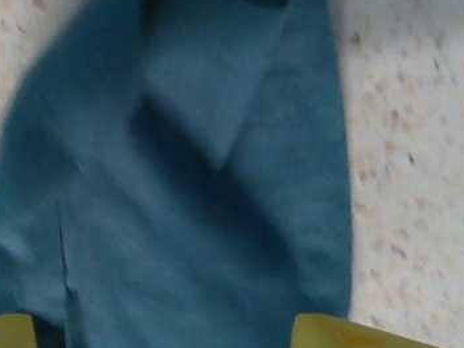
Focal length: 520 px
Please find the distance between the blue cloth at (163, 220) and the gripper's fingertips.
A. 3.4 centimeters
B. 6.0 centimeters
B.
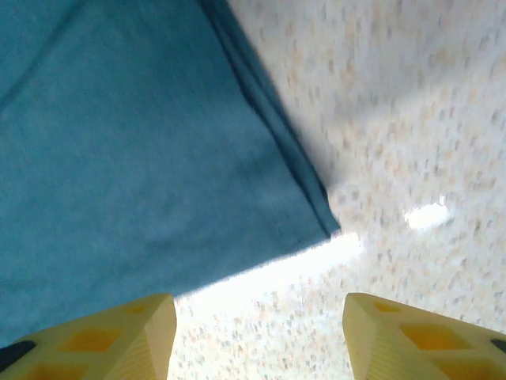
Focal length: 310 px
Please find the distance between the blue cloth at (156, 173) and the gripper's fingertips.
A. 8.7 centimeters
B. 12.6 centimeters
A.
